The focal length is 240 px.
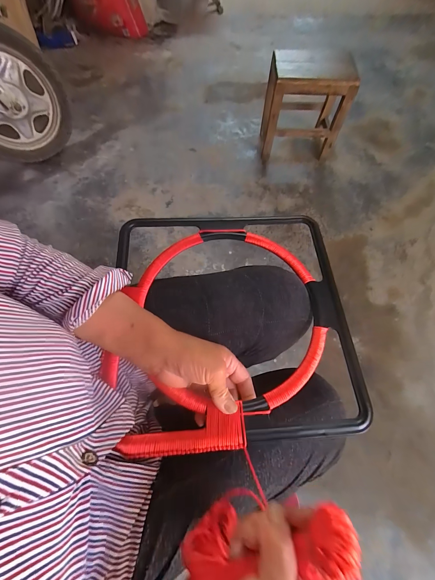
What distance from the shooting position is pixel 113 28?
156.4cm

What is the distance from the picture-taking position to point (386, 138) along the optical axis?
1.107 meters

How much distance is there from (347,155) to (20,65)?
4.307ft

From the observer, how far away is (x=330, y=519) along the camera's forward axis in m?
0.181

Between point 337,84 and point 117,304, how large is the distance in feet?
3.180

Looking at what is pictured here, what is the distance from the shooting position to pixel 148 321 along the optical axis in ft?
0.942

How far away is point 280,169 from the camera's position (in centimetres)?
102.7

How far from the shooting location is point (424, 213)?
913 millimetres

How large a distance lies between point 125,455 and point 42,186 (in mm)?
1184

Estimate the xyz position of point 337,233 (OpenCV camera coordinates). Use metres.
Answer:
(0.433, -0.204, 0.876)

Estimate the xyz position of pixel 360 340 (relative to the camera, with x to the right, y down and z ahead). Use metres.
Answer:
(0.424, 0.150, 0.722)

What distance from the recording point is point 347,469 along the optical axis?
61.9 cm

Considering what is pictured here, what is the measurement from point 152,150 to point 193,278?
0.938 m

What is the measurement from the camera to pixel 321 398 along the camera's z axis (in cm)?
34.3

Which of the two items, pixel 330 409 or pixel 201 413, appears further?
pixel 330 409

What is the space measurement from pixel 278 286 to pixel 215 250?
54.8cm

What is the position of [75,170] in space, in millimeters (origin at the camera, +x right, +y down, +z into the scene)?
(-606, -512, 1040)

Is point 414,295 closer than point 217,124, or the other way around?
point 414,295

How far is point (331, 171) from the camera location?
1.001m

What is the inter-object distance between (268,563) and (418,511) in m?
0.667

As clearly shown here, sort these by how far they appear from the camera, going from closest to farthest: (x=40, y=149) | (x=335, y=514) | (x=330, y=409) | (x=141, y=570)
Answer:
(x=335, y=514), (x=141, y=570), (x=330, y=409), (x=40, y=149)

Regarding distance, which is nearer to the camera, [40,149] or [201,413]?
[201,413]

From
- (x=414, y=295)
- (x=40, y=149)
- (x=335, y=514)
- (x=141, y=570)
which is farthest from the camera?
(x=40, y=149)
